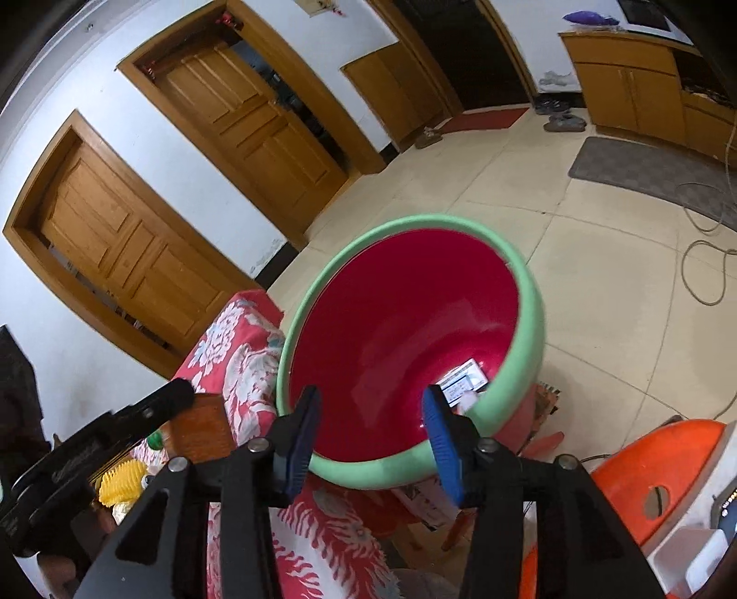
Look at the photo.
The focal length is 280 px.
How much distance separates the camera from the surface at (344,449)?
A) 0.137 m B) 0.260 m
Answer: B
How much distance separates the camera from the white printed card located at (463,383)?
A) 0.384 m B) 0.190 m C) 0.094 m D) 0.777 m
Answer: A
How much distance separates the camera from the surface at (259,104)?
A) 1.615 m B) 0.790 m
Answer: A
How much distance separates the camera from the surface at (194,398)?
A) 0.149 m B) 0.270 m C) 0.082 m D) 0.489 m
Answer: A
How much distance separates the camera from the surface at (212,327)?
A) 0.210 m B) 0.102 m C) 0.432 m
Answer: C
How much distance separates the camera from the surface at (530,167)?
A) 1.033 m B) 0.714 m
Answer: A
